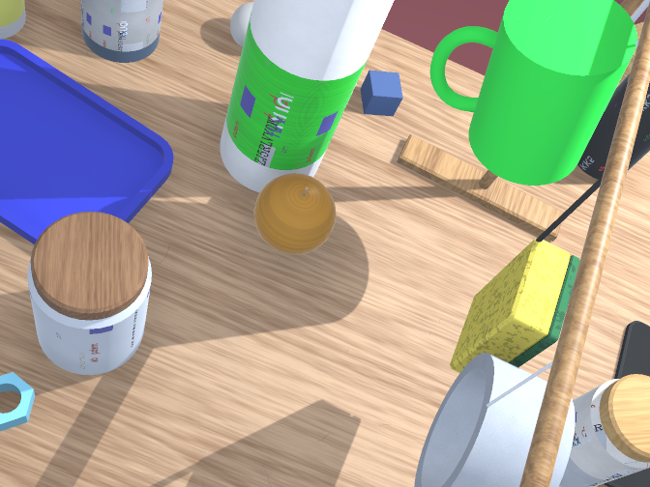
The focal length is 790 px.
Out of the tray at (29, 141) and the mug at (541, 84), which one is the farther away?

tray

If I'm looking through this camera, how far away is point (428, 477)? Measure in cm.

46.2

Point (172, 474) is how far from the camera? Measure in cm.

54.8

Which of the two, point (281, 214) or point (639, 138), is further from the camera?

point (639, 138)

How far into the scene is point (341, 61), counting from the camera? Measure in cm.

52.6

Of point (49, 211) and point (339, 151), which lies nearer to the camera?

point (49, 211)

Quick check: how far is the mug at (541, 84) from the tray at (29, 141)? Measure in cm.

40.2

